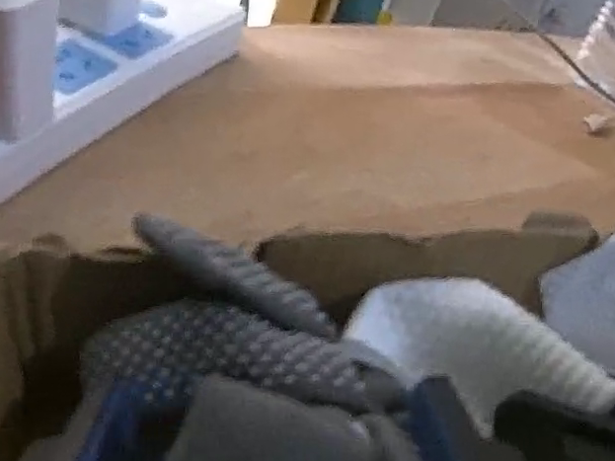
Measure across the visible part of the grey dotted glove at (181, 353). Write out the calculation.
Actual size ≈ 5.8 cm
Endpoints: (82, 352), (350, 357)
Apparent size = sqrt((350 - 82)^2 + (357 - 352)^2) = 268 px
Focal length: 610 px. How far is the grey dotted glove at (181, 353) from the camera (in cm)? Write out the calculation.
Distance = focal length * actual size / apparent size = 610 * 5.8 / 268 = 13.2 cm
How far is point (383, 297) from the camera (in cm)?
15.8
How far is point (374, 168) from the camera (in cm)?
29.6
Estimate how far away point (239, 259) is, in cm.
13.3
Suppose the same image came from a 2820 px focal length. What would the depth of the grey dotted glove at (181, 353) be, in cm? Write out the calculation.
Distance = focal length * actual size / apparent size = 2820 * 5.8 / 268 = 61.0 cm
